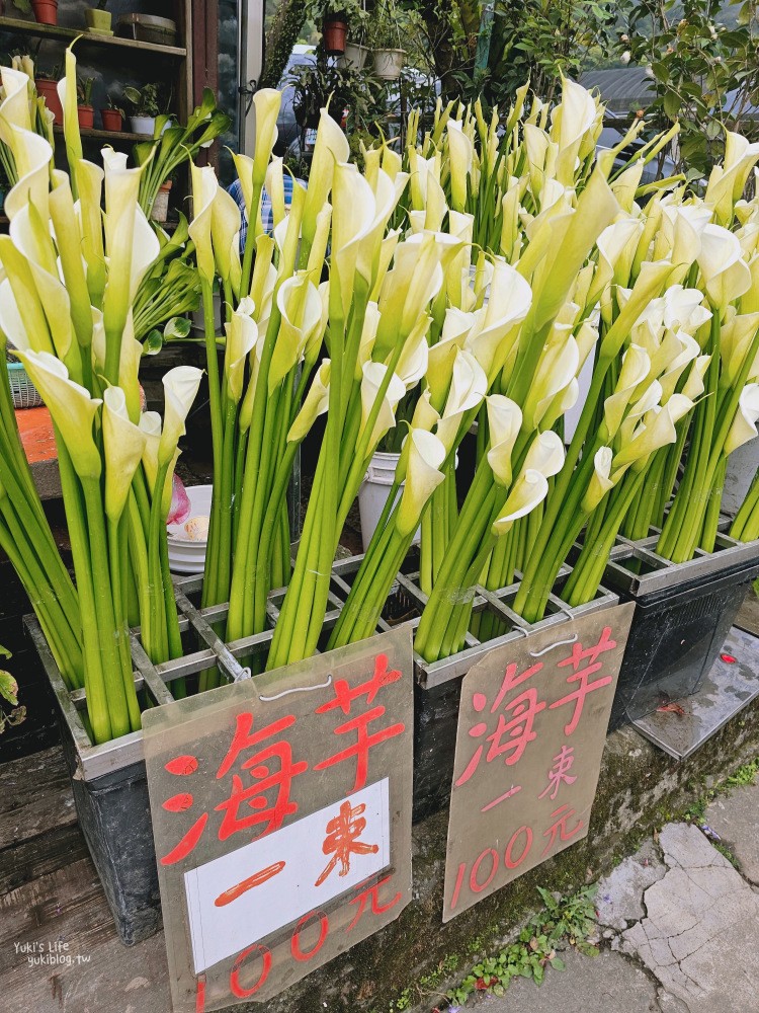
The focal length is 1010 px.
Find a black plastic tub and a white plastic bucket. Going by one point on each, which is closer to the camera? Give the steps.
Black plastic tub: pixel (119, 842), depth ≈ 133.5 cm
White plastic bucket: pixel (377, 493), depth ≈ 217.2 cm
Depths: 133.5 < 217.2
Closer to the camera: black plastic tub
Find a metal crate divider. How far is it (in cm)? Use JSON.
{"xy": [479, 605], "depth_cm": 165.8}
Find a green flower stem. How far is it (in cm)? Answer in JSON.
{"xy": [217, 451], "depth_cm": 142.6}
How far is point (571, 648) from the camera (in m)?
1.60
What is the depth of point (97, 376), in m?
1.18
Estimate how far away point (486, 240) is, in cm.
211.1
